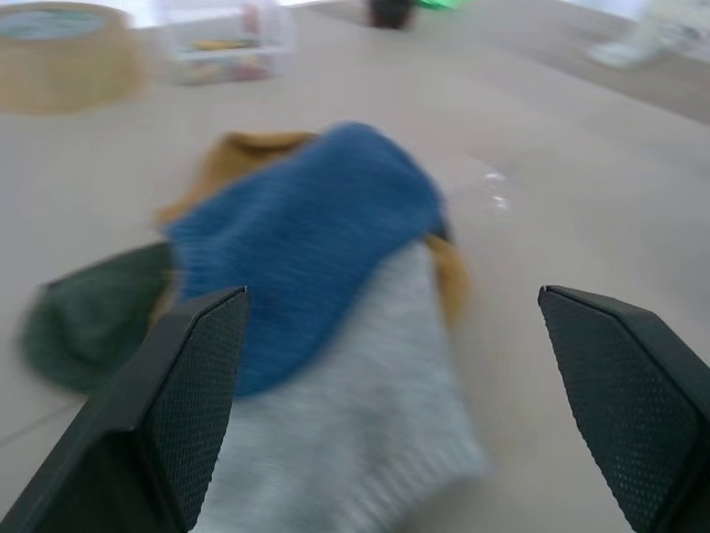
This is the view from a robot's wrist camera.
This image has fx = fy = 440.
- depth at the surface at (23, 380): 17.0 centimeters
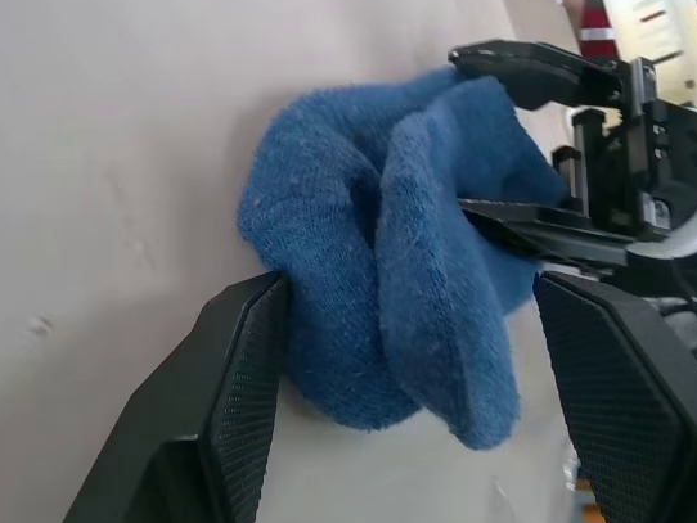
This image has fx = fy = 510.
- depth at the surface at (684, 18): 29.6 centimeters
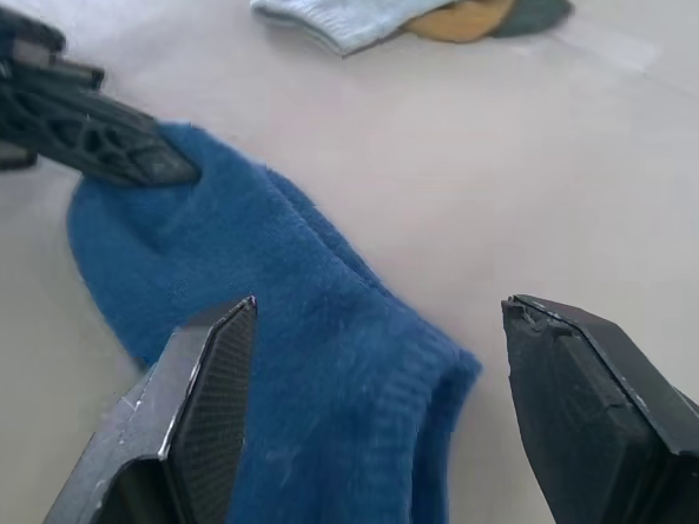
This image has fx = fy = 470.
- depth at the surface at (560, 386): 7.5 centimeters
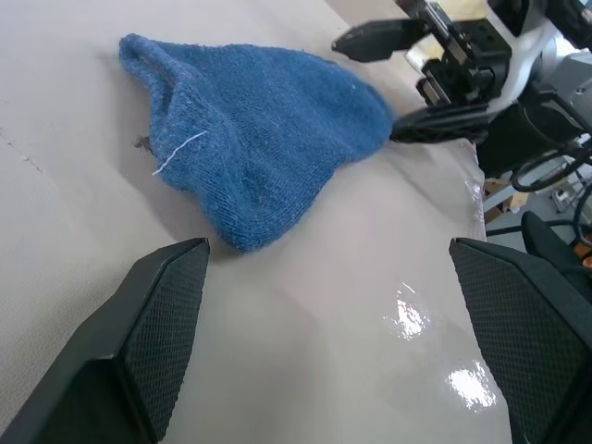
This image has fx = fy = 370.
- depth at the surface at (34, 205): 9.0 centimeters
